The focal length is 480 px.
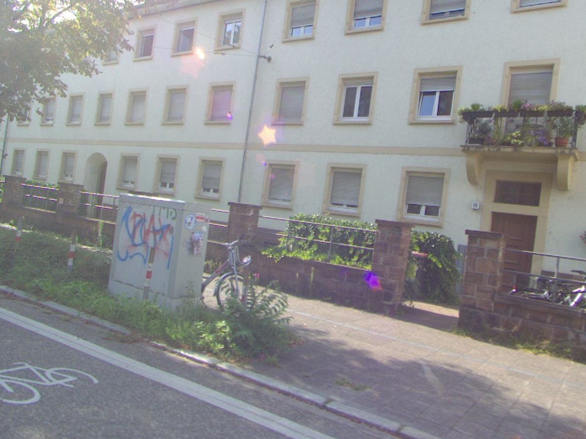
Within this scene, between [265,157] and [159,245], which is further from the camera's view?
[265,157]

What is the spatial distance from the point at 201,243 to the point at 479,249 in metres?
4.42

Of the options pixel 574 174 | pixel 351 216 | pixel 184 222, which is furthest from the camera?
pixel 351 216

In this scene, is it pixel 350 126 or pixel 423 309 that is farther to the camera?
pixel 350 126

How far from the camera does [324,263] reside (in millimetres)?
9354

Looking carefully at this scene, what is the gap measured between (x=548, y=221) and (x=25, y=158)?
27973 millimetres

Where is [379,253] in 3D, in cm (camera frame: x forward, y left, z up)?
(871, -157, -59)

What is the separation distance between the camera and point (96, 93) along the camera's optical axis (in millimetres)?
24943

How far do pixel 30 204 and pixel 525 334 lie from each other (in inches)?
696

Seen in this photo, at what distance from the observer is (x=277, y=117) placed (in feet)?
59.7

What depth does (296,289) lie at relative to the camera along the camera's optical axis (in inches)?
376

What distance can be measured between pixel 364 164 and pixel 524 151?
16.6ft

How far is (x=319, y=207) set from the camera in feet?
54.6

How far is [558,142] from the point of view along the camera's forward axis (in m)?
11.9

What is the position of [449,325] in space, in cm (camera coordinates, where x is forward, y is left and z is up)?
(828, -271, -175)

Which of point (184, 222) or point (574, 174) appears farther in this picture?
point (574, 174)

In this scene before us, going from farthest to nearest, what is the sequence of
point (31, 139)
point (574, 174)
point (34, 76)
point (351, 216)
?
point (31, 139) > point (351, 216) > point (574, 174) > point (34, 76)

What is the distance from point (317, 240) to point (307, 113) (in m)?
8.22

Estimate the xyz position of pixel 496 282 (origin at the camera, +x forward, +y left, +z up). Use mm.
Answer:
(7552, -3211, -950)

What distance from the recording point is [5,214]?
55.6 ft

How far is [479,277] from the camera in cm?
770

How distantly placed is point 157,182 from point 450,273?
14.8m

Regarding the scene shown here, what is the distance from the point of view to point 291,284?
9708mm
